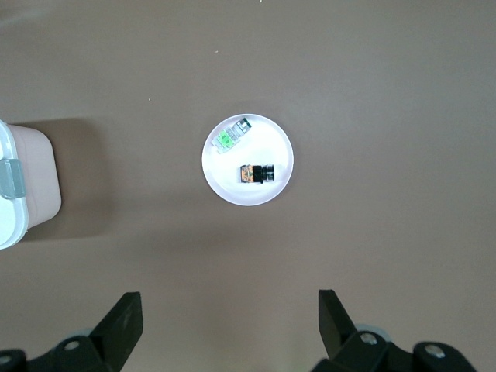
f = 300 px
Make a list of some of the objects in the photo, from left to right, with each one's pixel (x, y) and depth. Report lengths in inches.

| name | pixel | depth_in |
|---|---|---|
| white plastic container | [30, 196] | 21.1 |
| white round plate | [266, 142] | 24.1 |

